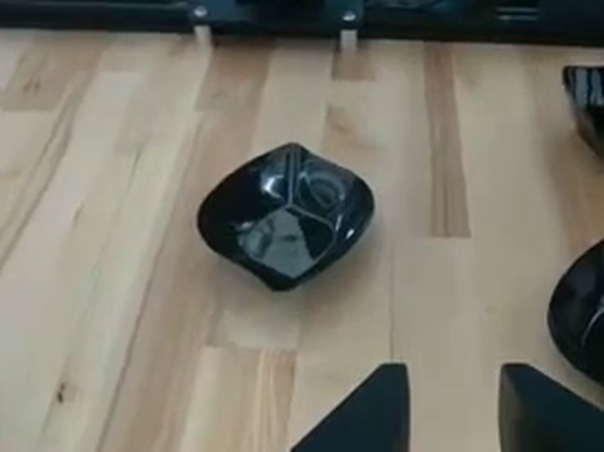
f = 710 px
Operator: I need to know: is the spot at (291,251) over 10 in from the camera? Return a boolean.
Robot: True
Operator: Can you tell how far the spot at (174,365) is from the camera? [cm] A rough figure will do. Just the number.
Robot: 33
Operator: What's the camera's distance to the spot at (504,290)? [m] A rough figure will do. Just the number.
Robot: 0.35
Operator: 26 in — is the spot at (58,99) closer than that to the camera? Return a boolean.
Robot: True
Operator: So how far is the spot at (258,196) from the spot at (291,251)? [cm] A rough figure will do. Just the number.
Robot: 4
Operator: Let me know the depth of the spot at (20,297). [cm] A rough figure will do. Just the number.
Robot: 37
